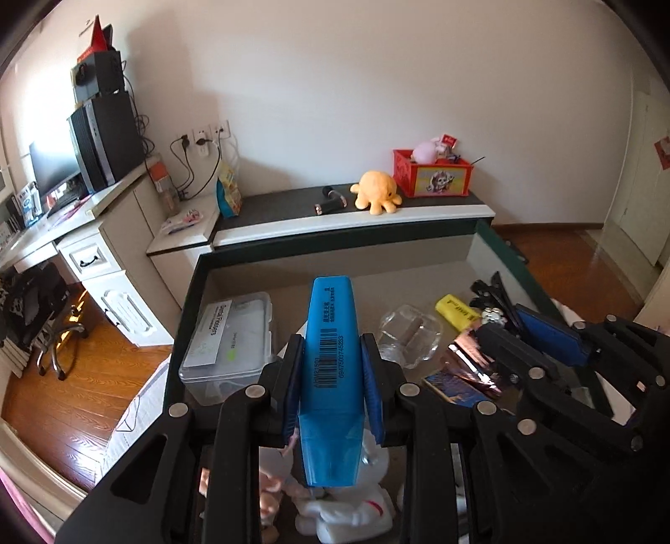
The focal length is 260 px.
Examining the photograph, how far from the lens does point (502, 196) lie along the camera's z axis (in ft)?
4.322

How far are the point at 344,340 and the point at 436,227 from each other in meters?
0.171

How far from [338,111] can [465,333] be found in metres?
1.084

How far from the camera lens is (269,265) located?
22.7 cm

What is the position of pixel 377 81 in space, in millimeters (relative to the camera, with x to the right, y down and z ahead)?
(209, -830, 861)

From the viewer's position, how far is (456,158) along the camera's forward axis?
102.9 centimetres

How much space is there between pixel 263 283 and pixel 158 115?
114.3 cm

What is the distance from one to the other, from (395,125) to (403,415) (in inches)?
47.98

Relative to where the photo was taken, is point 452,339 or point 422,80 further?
point 422,80

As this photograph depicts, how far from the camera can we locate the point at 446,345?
0.191 m

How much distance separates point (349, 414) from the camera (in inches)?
3.44

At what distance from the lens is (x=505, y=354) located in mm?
98

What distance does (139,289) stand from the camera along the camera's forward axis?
0.783 metres

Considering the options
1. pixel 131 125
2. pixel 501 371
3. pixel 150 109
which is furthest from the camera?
pixel 150 109

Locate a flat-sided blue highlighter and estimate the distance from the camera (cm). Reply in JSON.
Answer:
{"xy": [331, 355], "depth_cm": 10.6}

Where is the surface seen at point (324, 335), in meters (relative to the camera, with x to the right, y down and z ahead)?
(-0.002, 0.027, 0.114)

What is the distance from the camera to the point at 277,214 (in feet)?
3.238

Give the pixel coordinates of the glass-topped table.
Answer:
(251, 268)

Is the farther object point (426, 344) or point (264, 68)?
point (264, 68)

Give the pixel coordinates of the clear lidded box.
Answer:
(228, 339)
